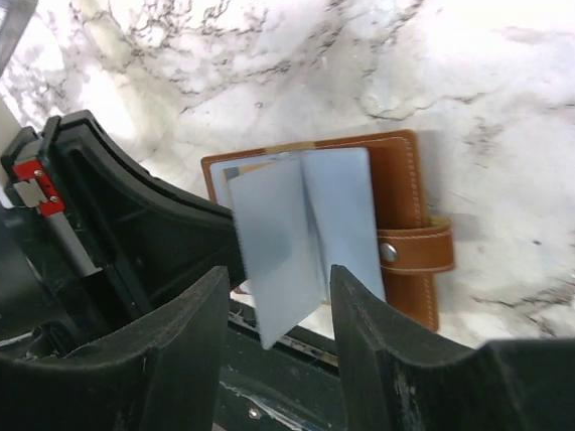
(1) What distance is point x=110, y=292 from the camera at? Use centimeters.
Solution: 17.1 cm.
(2) What distance is point x=382, y=426 from the camera at? Use centimeters.
Solution: 6.0 cm.
(3) What distance is point x=418, y=255 from the camera at? Use centimeters.
Solution: 18.0 cm.
(4) What distance is point x=257, y=148 from the camera at? Use centimeters.
Solution: 24.7 cm.
(5) What distance is point x=484, y=213 from the camera at? Use centimeters.
Solution: 18.2 cm.
(6) What distance is point x=429, y=167 from the camera at? Use centimeters.
Solution: 19.0 cm.
(7) What is the distance between the camera and point x=569, y=33? Use centimeters.
Solution: 14.5 cm.
(8) Tell me how far it is between point x=569, y=33 and point x=418, y=255. Use centimeters.
Solution: 10.3 cm.
